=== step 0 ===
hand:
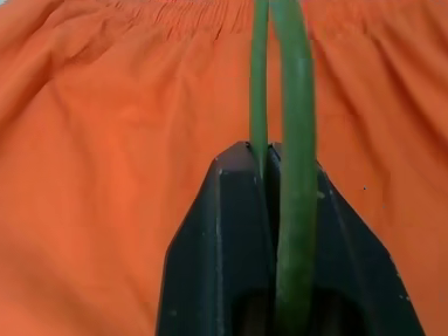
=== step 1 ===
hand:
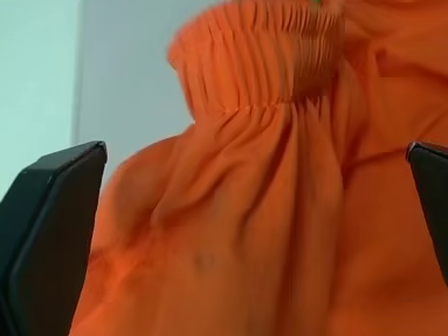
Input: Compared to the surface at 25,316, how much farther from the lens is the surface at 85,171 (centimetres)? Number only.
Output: 2.4
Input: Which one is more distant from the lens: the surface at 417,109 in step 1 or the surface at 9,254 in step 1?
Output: surface at 417,109 in step 1
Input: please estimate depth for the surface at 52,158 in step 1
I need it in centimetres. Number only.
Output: 8.6
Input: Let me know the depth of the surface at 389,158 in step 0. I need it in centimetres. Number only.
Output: 21.0
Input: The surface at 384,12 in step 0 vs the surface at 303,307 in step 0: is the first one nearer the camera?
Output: No
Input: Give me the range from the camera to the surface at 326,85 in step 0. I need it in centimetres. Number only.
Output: 23.4
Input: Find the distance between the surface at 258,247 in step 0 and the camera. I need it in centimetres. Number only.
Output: 6.5
